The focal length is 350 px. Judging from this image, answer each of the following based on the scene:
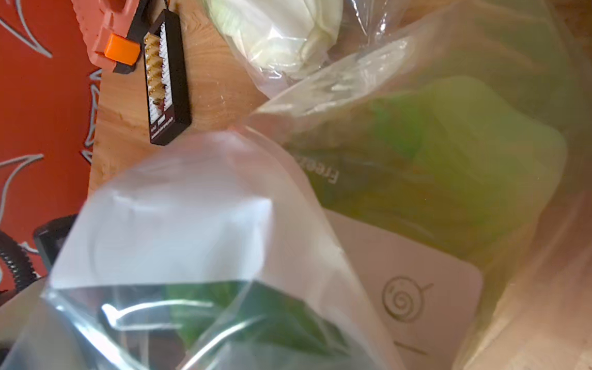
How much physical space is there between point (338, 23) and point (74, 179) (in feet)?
2.117

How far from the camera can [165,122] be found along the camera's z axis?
0.427 meters

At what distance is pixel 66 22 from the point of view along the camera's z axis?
0.632 m

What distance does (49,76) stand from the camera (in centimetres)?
62.9

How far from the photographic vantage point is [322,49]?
0.231 metres

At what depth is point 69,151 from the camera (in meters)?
0.667

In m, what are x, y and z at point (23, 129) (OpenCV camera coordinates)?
(-0.462, -0.085, 0.615)

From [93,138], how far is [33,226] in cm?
18.4

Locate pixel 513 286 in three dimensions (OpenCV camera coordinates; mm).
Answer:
(119, 52, 182)

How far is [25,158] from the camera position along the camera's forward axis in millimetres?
623

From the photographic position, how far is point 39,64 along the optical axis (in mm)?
616

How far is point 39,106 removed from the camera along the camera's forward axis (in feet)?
2.052

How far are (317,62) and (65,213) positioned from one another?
648 millimetres

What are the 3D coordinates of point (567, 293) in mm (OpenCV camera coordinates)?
(137, 51, 166)

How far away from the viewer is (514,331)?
179mm

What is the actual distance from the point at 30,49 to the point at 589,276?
77.0 cm
